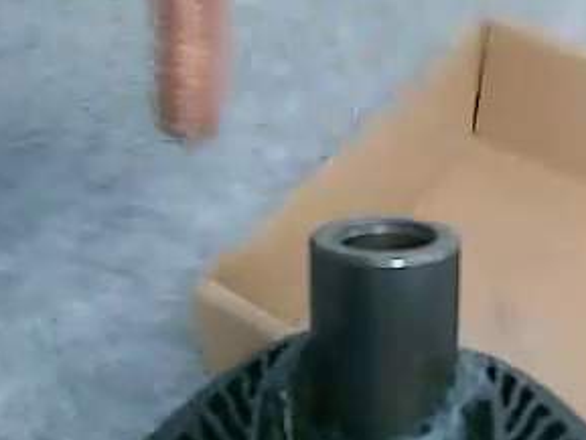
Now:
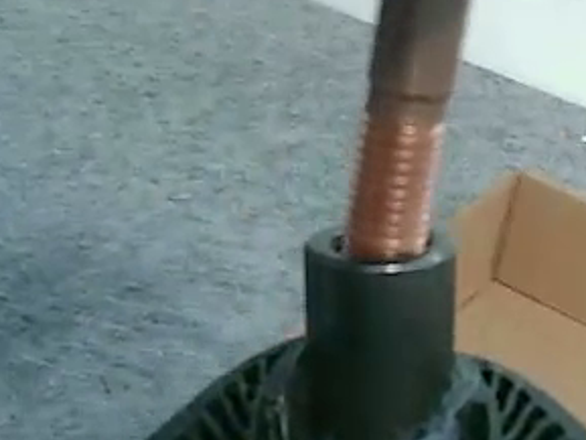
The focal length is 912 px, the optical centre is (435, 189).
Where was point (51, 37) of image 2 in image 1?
out of view
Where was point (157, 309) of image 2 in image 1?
[126, 203]
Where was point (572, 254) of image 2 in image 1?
[554, 104]
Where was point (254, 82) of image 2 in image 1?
out of view
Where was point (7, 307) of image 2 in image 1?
out of view
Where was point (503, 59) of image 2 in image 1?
out of view
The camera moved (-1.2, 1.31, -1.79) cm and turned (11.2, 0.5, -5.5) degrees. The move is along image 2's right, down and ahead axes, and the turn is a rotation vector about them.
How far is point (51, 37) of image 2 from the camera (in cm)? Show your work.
In image 1: out of view, so can't triangulate
Depth by eye ≈ 50.6 cm
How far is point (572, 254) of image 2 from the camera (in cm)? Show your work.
In image 1: (554, 104)
Lens distortion: small
Corrected for the turn = (554, 104) rotated by (-11.2, -0.5, 5.5) degrees = (545, 294)
Parallax in y = 294 - 254 = 40 px
Pixels from centre = 294 - 189 = 105 px
Depth = (focal length · move down - pixels from centre · move ahead) / parallax = (912 · 1.31 - 105 · (-1.79)) / 40 = (1194.72 - (-187.95)) / 40 = 1382.67 / 40 = 34.6 cm
